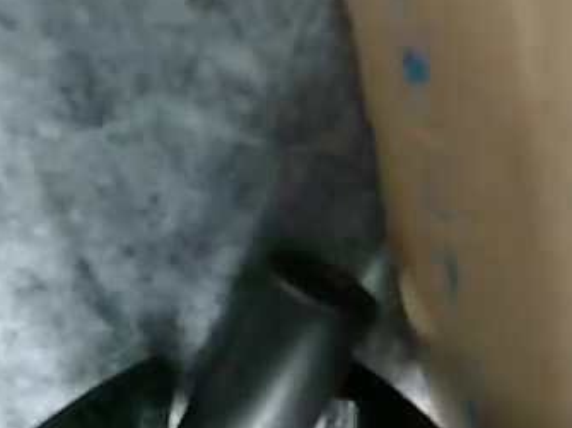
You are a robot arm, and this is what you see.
Question: Say the depth of the dark metal sleeve at x=272, y=382. Roughly is fine.
Answer: Approximately 5 inches

Question: How far away from the viewer does the point at x=284, y=427 sit? Roughly is fine.
Answer: Approximately 5 inches

Question: For this image, determine the depth of the point at x=154, y=246. Roughly is fine.
Answer: Approximately 5 inches

Question: I'd like the distance from the camera to the point at x=246, y=202. Roughly is fine.
Answer: Approximately 5 inches

